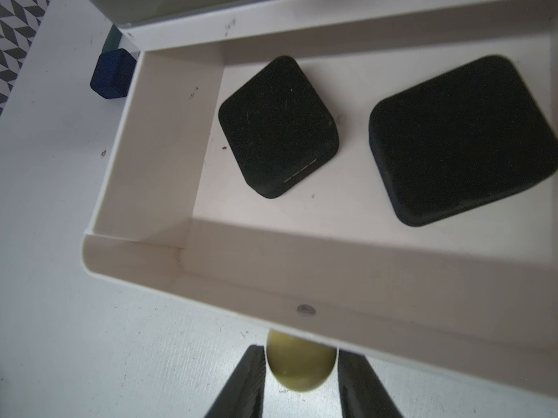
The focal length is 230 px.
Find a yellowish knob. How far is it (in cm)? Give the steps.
Position in the image: (299, 372)
Edges: (266, 355), (330, 373)
Size in pixels = √((330 − 266)² + (373 − 355)²) = 66 px
True size ≈ 2.3 cm
Distance = focal length × true size ÷ size in pixels = 230 × 2.3 ÷ 66 = 8.0 cm
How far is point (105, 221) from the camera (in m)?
0.111
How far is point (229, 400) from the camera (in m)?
0.064
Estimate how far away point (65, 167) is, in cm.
34.0
